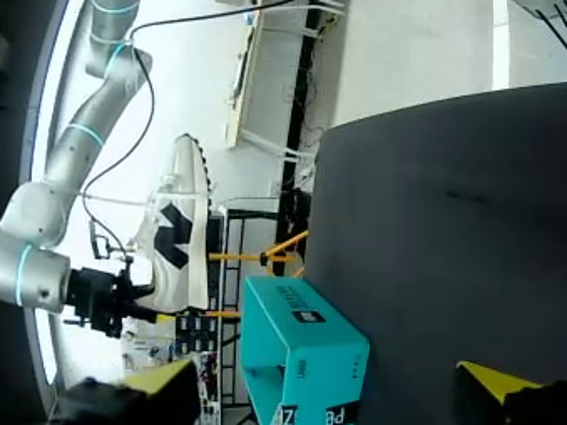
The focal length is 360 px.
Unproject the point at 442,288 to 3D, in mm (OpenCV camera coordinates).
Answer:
(212, 100, 430)

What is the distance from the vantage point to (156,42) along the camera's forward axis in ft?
9.57

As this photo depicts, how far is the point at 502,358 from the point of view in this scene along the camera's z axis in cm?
31.1

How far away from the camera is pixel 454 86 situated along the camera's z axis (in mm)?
1433

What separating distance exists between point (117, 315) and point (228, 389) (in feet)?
11.31

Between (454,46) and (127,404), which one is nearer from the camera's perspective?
(127,404)

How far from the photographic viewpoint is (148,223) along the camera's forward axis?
541 mm

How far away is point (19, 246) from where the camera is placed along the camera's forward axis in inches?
17.59

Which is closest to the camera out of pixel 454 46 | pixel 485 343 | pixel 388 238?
pixel 485 343

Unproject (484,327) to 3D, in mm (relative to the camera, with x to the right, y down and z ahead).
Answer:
(234, 132, 348)

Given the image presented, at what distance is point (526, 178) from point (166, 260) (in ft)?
1.67

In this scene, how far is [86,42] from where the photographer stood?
2701 millimetres

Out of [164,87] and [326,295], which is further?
[164,87]

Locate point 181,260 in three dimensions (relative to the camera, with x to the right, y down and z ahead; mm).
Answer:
(-162, 72, 536)

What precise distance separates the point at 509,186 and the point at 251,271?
3269mm

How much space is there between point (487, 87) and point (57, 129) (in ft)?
10.87

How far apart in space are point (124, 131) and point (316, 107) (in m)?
1.78

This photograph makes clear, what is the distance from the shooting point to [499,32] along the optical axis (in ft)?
3.71

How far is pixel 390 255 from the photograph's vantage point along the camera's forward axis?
1.841 feet

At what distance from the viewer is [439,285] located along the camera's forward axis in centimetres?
43.8

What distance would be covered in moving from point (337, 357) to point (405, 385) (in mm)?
134

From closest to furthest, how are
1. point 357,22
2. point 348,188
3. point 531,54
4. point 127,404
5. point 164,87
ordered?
point 127,404
point 348,188
point 531,54
point 357,22
point 164,87

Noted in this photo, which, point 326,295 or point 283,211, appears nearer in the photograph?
point 326,295
